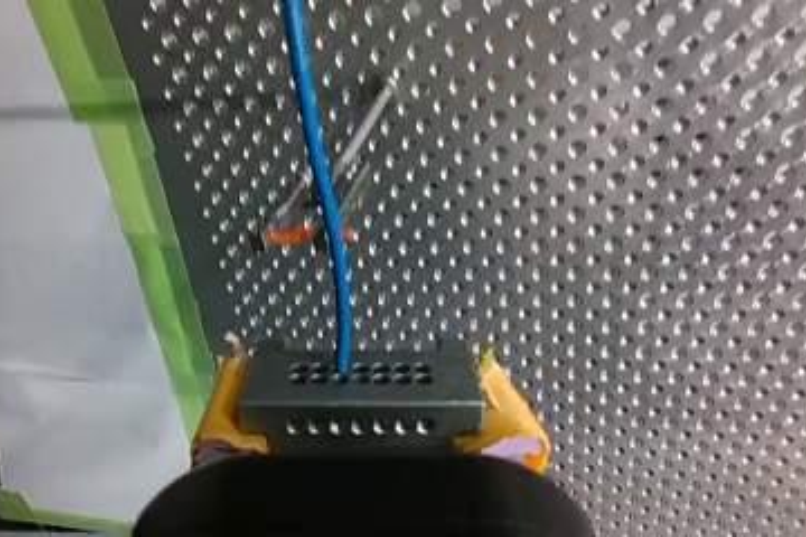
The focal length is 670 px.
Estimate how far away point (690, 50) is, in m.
0.321
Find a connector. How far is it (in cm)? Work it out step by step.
Position in the image: (361, 388)
Edges: (240, 398), (479, 392)
Apparent size = √((479 − 240)² + (398 − 392)²) = 239 px
Real size ≈ 4.4 cm
Distance from the camera = focal length × real size ÷ apparent size = 670 × 4.4 ÷ 239 = 12.3 cm
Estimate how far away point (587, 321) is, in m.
0.420
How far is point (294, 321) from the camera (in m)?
0.480
